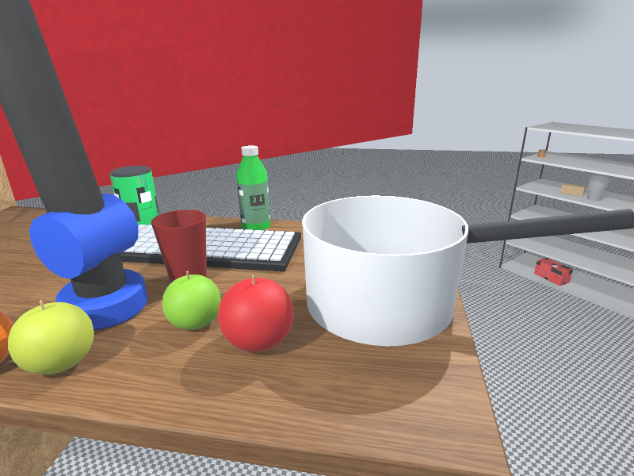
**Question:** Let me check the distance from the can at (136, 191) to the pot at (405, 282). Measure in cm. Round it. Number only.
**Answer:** 57

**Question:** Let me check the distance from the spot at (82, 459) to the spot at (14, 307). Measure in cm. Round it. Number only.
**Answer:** 80

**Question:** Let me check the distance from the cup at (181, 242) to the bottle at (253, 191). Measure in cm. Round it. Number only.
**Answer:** 23

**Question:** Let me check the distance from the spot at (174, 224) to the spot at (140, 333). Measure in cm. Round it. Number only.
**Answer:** 17

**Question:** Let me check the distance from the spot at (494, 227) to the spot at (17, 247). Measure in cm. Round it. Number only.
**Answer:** 78

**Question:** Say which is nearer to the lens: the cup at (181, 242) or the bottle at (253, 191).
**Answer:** cup

